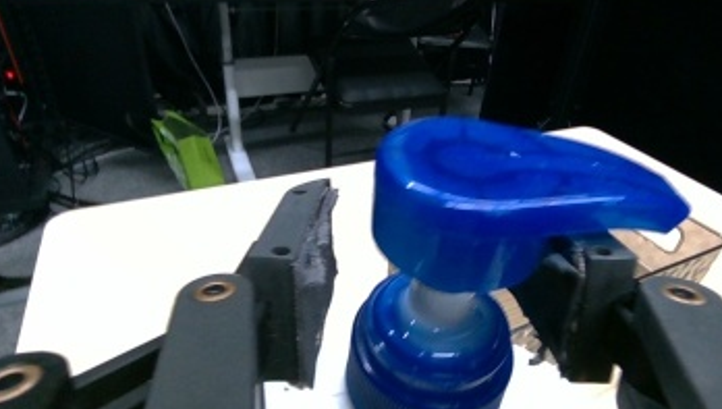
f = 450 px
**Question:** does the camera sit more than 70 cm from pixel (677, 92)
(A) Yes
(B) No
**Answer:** A

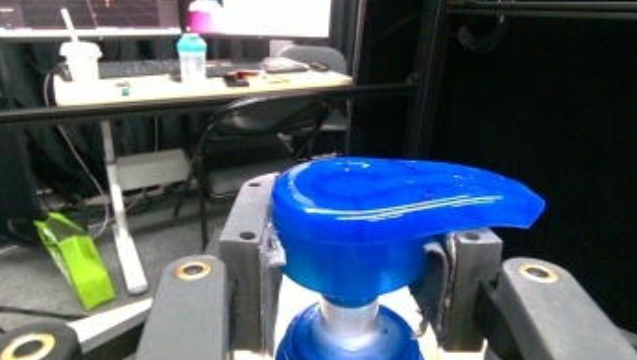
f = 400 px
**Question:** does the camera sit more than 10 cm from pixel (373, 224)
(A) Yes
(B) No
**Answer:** B

